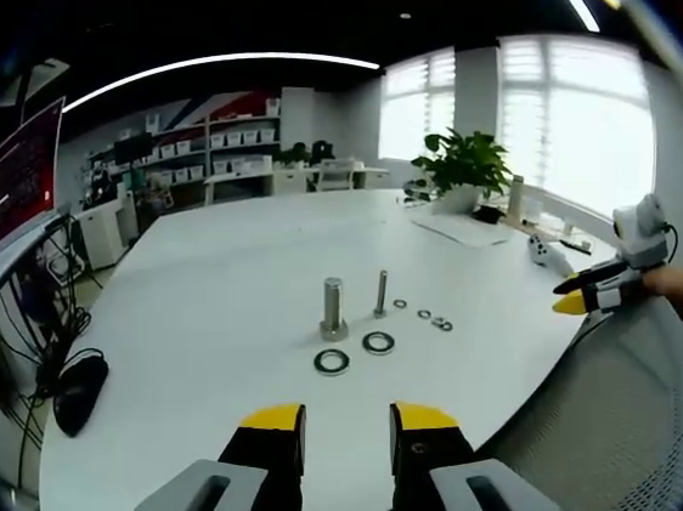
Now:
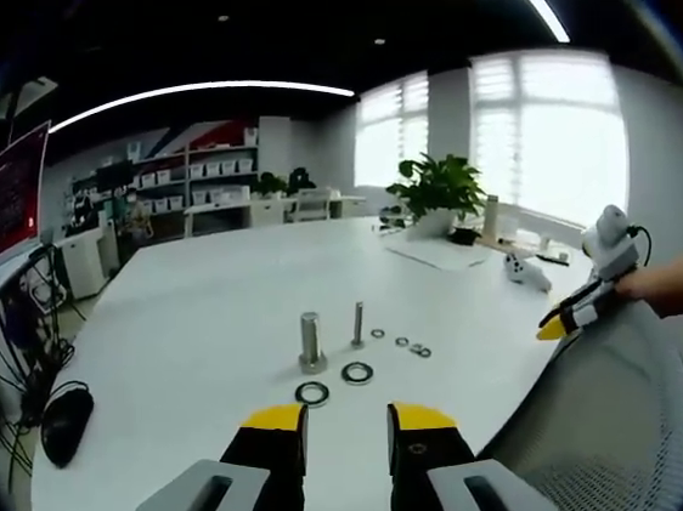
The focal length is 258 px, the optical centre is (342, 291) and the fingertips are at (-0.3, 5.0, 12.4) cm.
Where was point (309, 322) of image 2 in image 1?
[332, 287]
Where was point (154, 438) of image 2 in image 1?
[168, 406]
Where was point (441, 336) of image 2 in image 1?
[463, 312]
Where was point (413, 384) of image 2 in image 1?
[433, 358]
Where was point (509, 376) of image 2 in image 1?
[528, 357]
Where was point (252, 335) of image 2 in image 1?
[272, 301]
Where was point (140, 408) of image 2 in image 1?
[155, 376]
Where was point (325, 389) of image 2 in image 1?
[345, 357]
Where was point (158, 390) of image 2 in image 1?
[174, 357]
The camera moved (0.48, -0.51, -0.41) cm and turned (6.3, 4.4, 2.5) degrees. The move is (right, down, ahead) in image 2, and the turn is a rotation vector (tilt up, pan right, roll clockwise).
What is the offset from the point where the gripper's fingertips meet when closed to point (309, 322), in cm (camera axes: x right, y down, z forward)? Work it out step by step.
Same point in image 1: (332, 287)
Lens distortion: small
Without the rotation = (332, 287) rotated by (-6.3, -4.4, -2.5) degrees = (312, 316)
Shift in y = 316 - 322 = -6 px, too small to triangulate
Depth ~ 26.5 cm
Right of the camera = (x - centre x) * depth / focal length = (309 - 342) * 26.5 / 258 = -3.4 cm
Down from the camera = (y - centre y) * depth / focal length = (322 - 291) * 26.5 / 258 = 3.2 cm
Offset = (right, down, depth) - fingertips = (-3.4, 3.2, 26.5) - (-0.3, 5.0, 12.4) = (-3.1, -1.8, 14.1) cm
If I closed now, would that point be between the fingertips? no
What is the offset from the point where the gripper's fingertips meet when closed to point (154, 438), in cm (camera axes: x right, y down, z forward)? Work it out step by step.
Same point in image 1: (168, 406)
Lens distortion: too large to triangulate
Depth ~ 16.4 cm
Right of the camera ~ -17.8 cm
Down from the camera ~ 13.9 cm
Offset = (right, down, depth) - fingertips = (-17.8, 13.9, 16.4) - (-0.3, 5.0, 12.4) = (-17.5, 8.9, 4.0) cm
If I closed now, would that point be between the fingertips? no
